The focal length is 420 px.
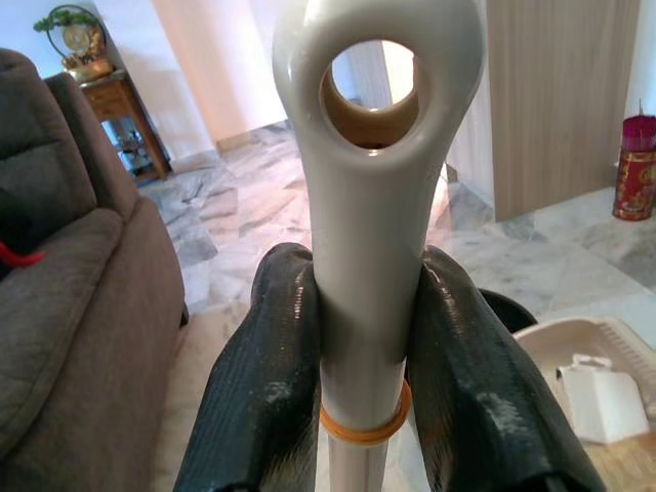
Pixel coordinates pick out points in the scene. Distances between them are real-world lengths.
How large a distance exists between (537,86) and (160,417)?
1.275 meters

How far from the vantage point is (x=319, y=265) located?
3.04 inches

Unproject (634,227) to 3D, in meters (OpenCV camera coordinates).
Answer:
(0.861, -0.045, 1.197)

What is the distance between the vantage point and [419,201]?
0.068m

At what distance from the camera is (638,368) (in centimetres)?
51.5

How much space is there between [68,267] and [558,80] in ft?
4.221

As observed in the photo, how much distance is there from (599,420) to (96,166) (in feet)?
3.592

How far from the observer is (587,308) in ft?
3.264

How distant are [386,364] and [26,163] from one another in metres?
1.041

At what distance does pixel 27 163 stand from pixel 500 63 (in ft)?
3.764

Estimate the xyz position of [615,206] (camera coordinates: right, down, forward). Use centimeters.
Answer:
(83.5, -10.8, 124.1)

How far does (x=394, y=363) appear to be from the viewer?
0.090 meters

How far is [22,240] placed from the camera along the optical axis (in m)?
0.878

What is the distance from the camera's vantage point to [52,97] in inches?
36.62

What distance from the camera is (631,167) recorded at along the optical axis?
1.141m

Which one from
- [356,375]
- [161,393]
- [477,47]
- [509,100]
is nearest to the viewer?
[477,47]

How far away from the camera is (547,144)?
4.125 feet

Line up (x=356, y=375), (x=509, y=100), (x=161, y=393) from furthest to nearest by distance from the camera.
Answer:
(x=509, y=100), (x=161, y=393), (x=356, y=375)

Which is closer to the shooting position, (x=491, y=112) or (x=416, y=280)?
(x=416, y=280)

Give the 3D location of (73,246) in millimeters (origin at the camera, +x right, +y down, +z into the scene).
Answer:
(-528, 7, 849)

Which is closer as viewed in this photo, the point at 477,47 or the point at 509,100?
the point at 477,47

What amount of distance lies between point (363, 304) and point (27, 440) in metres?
0.670

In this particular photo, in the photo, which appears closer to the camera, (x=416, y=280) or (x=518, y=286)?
(x=416, y=280)
